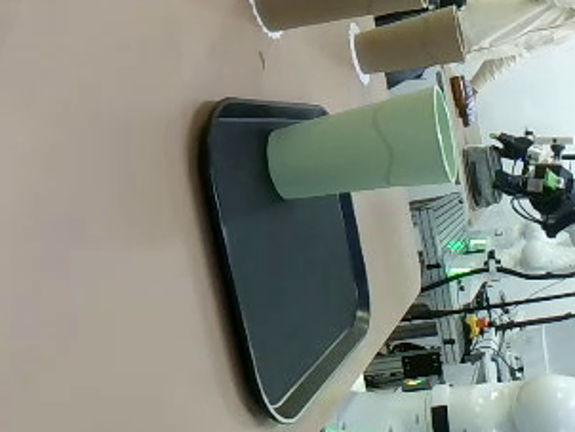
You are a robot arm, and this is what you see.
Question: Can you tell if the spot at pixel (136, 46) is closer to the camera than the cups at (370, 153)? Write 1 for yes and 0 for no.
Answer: 1

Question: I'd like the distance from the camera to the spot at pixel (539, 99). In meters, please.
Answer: about 3.383 m

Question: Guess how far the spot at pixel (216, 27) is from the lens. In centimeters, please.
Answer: about 57.8 cm

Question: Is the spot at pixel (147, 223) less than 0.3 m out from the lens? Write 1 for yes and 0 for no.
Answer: 0

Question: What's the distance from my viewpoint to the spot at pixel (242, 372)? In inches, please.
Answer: about 20.1 in

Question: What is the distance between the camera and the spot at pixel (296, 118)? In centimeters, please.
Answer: about 72.5 cm

